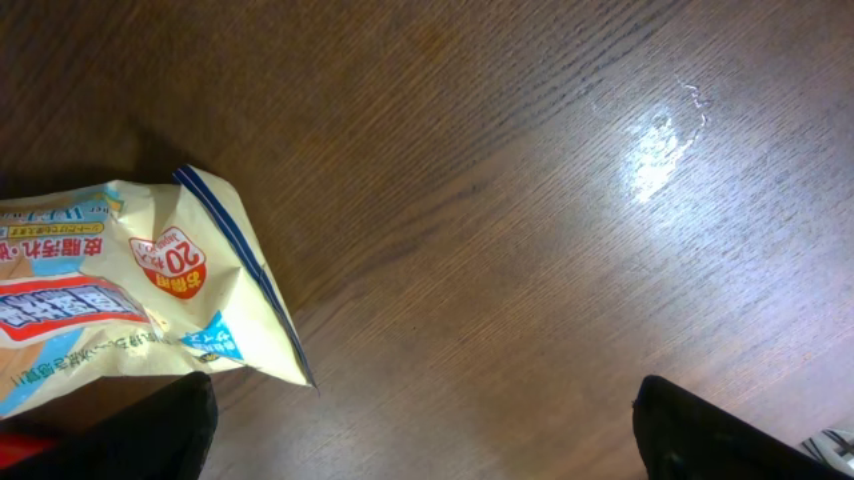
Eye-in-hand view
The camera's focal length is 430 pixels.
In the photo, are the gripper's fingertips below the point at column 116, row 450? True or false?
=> false
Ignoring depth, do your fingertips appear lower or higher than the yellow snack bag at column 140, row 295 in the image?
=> lower
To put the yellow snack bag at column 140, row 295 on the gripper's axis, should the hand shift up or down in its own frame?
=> down
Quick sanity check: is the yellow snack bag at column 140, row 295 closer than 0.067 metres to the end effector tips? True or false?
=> false
